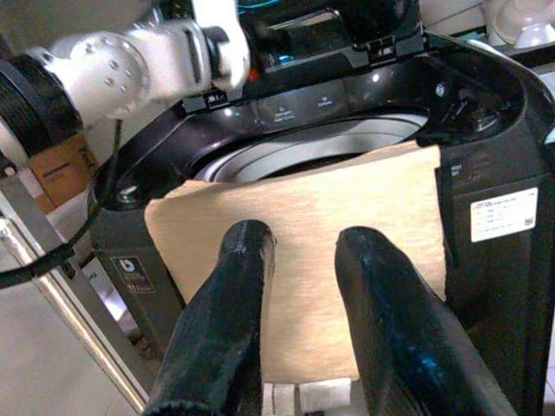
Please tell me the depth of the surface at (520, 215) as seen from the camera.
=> 33.9 centimetres
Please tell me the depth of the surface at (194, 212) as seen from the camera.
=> 39.9 centimetres
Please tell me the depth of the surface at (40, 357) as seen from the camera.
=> 45.5 centimetres
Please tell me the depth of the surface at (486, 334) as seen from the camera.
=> 40.6 centimetres
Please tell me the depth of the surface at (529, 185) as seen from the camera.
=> 32.7 centimetres
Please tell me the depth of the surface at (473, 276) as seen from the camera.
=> 36.8 centimetres
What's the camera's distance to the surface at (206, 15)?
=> 30.5 centimetres
